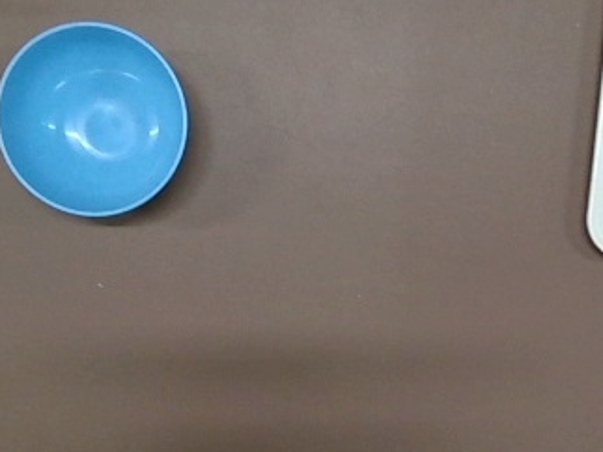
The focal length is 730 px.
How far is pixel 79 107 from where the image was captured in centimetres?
56.0

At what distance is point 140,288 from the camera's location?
0.581 m

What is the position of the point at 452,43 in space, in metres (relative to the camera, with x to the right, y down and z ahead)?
(0.118, -0.141, 0.570)

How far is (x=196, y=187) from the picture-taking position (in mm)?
577

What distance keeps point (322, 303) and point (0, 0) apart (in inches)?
13.28

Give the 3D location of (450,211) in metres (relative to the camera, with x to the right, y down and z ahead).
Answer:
(0.120, -0.011, 0.576)

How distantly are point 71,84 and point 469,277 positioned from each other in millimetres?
340

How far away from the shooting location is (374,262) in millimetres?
579

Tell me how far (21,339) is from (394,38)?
38.0 centimetres

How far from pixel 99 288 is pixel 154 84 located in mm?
165

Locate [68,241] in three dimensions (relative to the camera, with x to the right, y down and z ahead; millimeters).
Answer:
(-184, 13, 579)

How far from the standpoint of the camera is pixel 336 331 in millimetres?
581

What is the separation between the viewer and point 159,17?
0.571m

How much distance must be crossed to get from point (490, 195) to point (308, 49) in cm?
18.2

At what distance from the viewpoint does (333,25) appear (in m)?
0.570

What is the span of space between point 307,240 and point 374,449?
0.598 feet

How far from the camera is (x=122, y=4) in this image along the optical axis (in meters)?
0.570

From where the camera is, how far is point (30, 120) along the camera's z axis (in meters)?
0.546
